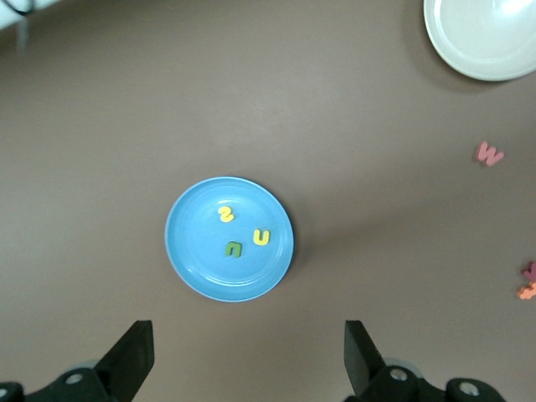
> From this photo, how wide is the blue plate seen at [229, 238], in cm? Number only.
19.7
